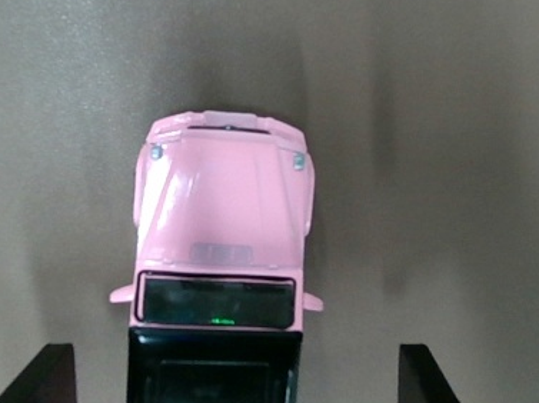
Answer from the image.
For the jaws to point directly at the pink jeep toy at (219,302), the camera frame direction is up.
